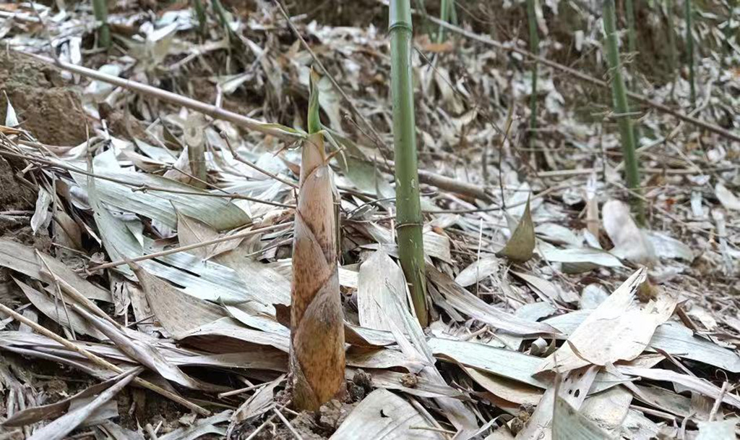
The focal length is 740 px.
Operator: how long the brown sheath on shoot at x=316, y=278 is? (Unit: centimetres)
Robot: I'd guess 25.0 centimetres.
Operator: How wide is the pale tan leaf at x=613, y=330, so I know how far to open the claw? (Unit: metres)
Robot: Around 0.057 metres, I'd say.
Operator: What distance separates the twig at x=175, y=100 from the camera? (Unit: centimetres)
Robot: 93.4 centimetres.
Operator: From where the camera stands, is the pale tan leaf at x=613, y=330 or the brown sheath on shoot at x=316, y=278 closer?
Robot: Pretty sure it's the brown sheath on shoot.
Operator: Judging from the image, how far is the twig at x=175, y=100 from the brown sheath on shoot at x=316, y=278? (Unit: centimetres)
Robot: ~47.3 centimetres
